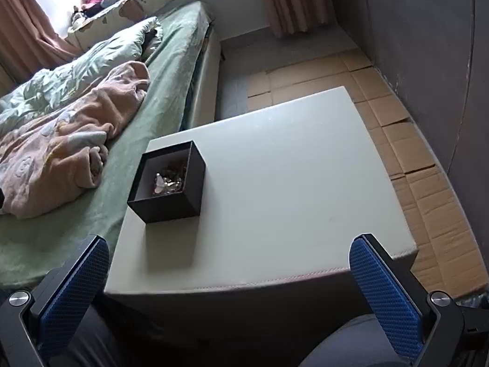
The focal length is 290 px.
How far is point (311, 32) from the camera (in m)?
1.792
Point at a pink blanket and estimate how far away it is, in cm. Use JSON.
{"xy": [43, 163], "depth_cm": 59.5}
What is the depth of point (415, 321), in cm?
5.9
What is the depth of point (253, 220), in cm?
39.6
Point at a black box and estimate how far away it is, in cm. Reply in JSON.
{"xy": [183, 204], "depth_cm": 42.4}
